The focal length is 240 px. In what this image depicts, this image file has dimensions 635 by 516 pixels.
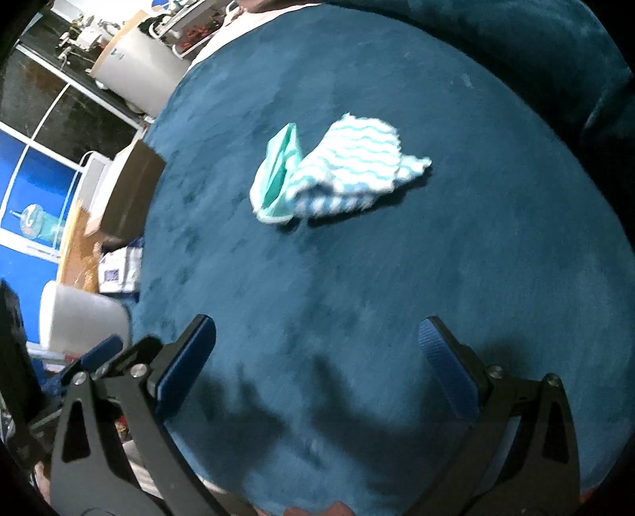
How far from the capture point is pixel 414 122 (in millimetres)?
200

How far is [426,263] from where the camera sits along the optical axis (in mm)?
166

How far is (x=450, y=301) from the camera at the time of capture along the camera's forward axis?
152 mm

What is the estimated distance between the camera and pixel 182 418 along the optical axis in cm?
20.0

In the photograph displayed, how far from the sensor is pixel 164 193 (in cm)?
31.9

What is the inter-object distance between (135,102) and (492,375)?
216.4cm

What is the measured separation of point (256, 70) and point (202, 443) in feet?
1.844

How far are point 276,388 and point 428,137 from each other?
25.9cm

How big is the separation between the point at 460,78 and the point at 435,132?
0.344 feet

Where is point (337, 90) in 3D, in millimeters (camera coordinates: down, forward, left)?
(-198, 251, -29)

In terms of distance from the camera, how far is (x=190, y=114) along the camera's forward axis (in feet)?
1.244

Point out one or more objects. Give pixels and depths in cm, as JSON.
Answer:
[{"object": "striped cloth", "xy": [353, 163], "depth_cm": 18.6}, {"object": "mask", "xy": [276, 179], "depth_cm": 19.1}]

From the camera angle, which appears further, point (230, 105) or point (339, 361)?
point (230, 105)

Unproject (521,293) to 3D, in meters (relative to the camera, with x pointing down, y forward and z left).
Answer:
(0.030, 0.130, -0.155)

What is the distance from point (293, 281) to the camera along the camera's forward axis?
0.663 feet

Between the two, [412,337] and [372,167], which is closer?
[412,337]

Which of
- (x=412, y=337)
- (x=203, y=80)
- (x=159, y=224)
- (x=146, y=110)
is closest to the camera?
(x=412, y=337)

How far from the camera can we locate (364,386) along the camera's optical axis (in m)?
0.158
